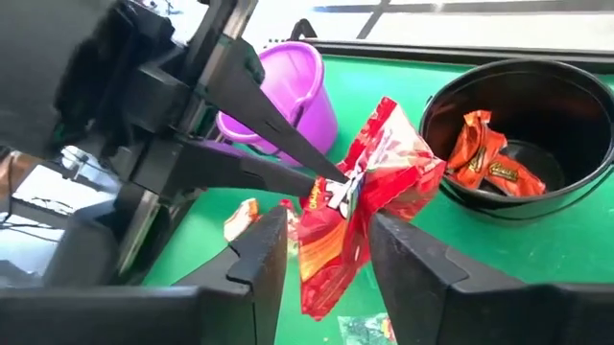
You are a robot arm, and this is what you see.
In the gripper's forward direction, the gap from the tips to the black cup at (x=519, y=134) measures 0.25 m.
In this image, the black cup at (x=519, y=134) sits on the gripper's right.
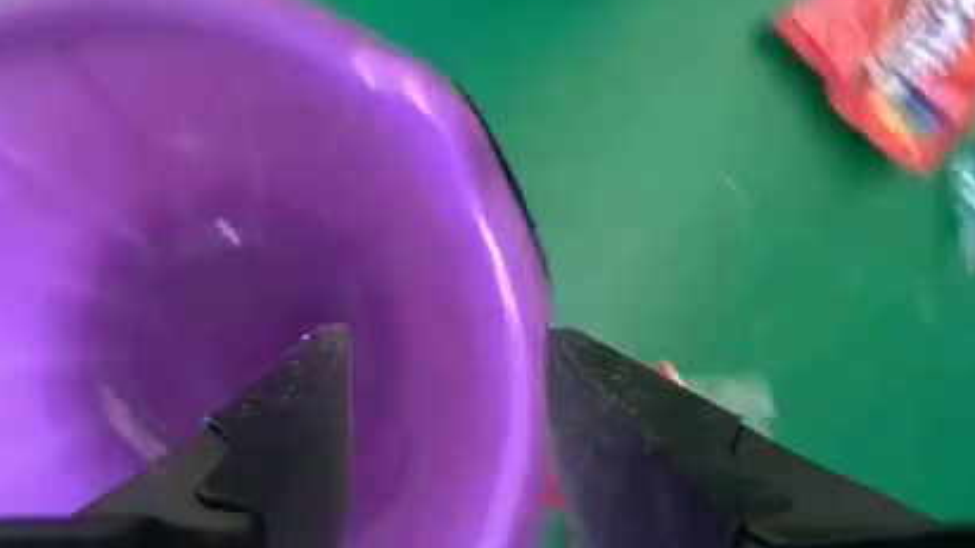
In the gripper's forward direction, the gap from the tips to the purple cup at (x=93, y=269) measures 0.14 m.
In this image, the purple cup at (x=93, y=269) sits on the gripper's left.
